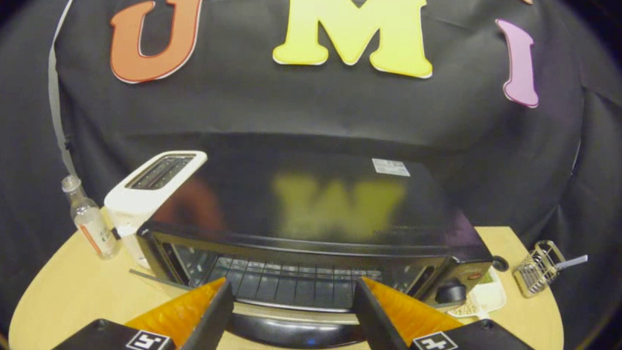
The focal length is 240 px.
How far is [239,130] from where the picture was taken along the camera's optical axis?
20.48 inches

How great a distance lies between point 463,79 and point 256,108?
1.640ft

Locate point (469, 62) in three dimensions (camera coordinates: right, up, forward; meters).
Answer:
(0.391, 0.325, 0.418)

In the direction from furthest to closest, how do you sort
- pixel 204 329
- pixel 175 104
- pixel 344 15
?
pixel 175 104, pixel 344 15, pixel 204 329

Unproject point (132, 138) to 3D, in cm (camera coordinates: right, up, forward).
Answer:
(-49.2, 13.0, 52.1)

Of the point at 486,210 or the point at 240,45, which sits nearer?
the point at 240,45

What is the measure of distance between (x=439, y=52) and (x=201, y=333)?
63.8 cm

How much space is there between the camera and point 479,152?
53.2 cm

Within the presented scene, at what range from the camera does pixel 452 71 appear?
43.8 centimetres

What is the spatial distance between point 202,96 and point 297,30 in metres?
0.271

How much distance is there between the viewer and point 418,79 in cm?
45.9

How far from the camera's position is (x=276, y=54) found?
441 millimetres

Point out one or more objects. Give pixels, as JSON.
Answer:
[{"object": "small clear bottle", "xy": [88, 218]}, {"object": "pale wooden table", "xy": [60, 293]}, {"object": "white toaster", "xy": [153, 192]}, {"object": "wire holder", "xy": [538, 266]}, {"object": "toaster oven", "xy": [306, 233]}, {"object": "white sticker", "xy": [390, 167]}]

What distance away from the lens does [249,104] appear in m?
0.494

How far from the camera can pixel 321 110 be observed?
499 mm

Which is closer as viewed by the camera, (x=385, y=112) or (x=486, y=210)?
(x=385, y=112)

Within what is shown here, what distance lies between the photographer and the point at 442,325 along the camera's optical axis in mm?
74

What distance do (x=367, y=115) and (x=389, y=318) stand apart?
0.479 metres
